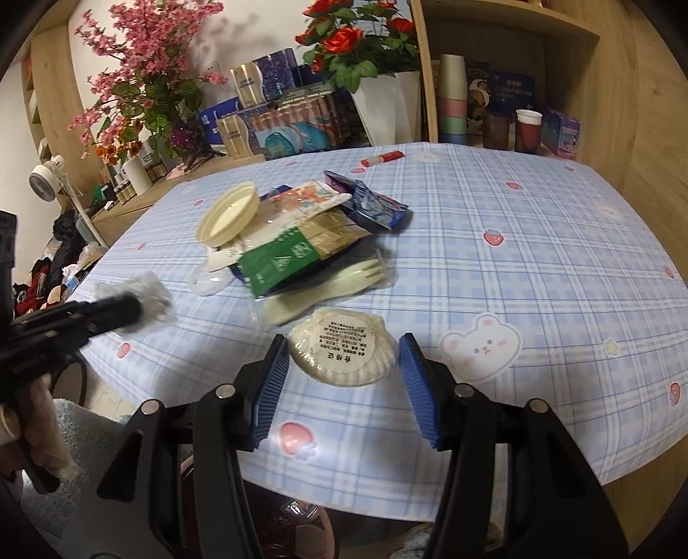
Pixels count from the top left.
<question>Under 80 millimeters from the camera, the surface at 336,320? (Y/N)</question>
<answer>N</answer>
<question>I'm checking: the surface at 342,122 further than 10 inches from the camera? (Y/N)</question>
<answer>Y</answer>
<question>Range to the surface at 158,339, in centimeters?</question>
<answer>24.4 centimeters</answer>
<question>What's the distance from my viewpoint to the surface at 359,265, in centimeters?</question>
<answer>23.7 centimeters</answer>
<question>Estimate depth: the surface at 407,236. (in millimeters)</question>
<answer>291 millimeters</answer>
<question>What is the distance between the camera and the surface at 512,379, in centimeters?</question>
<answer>15.5 centimeters</answer>
